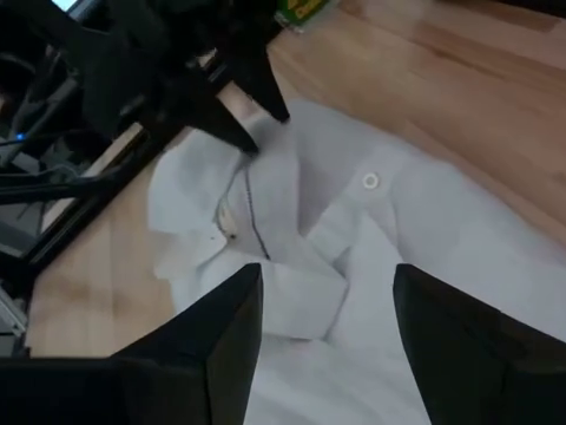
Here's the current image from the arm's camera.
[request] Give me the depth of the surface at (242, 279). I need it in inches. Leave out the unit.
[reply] 3.7
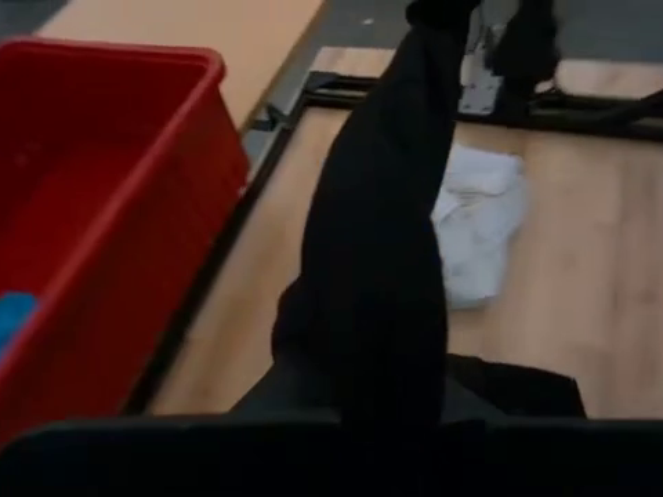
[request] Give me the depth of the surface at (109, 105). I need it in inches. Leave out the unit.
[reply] 28.2
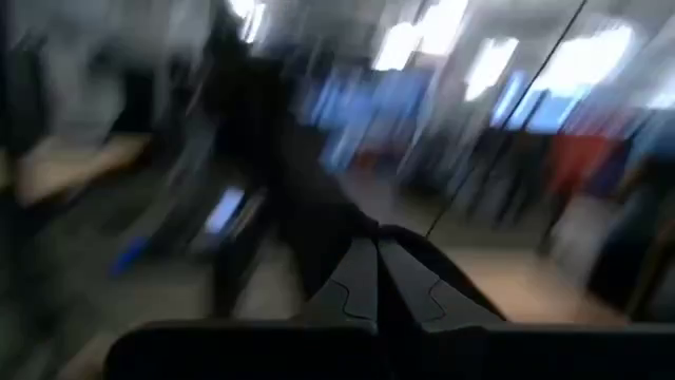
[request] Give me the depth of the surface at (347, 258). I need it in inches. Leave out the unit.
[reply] 3.4
